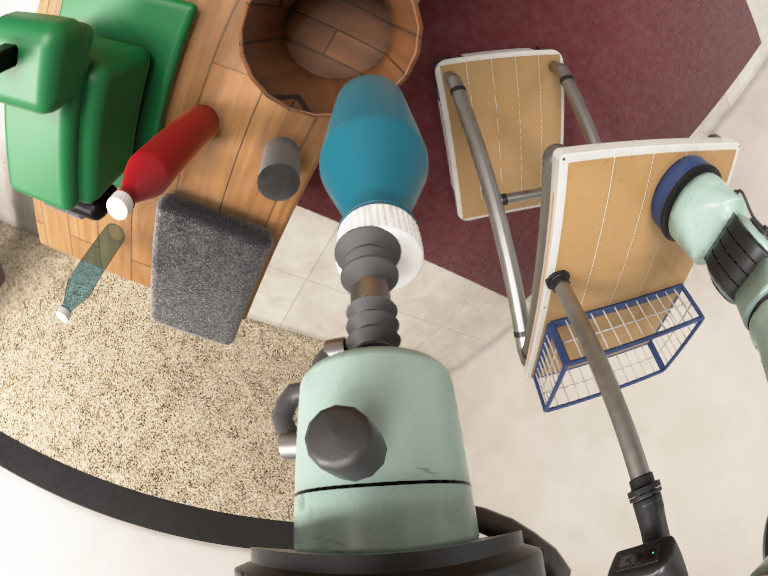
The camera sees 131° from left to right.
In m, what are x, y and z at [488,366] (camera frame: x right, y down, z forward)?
(0.805, 0.605, 2.456)

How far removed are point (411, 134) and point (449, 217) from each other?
153.5 centimetres

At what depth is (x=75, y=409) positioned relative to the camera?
43.99 inches

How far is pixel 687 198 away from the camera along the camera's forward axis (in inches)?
14.72

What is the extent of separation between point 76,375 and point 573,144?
2808 mm

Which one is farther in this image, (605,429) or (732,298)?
(605,429)

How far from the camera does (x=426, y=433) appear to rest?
60 mm

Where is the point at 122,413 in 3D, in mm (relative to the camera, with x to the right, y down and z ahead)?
(-1350, 648, 1281)

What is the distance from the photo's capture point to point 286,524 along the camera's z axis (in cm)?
140.4

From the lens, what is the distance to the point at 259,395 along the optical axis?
71.89 inches

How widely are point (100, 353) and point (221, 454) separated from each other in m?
0.890

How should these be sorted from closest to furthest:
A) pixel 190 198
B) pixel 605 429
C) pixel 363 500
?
1. pixel 363 500
2. pixel 190 198
3. pixel 605 429

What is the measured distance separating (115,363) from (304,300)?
1.221 m

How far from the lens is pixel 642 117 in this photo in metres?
1.195

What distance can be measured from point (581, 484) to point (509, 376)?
954 mm

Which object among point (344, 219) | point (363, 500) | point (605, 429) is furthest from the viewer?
point (605, 429)

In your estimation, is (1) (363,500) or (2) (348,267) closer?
(1) (363,500)

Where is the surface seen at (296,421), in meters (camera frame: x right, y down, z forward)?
(-0.521, 0.795, 1.849)

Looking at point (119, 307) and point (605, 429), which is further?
point (119, 307)

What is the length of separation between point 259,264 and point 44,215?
27.27 inches

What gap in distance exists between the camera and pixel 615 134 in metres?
1.283

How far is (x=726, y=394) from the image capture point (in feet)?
3.010

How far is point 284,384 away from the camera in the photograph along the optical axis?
6.452 ft
